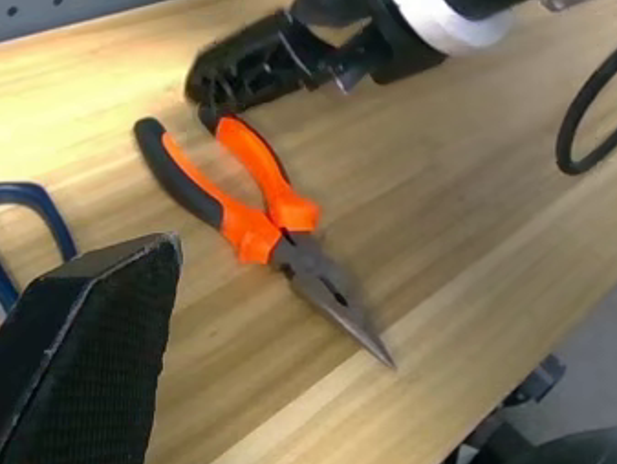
1. What's the range from the camera to the surface at (270,208)?
~326mm
2. The surface at (211,21): more than 200mm from the lens or not? True or false?
True
3. Depth to the surface at (260,277), please.
~320mm
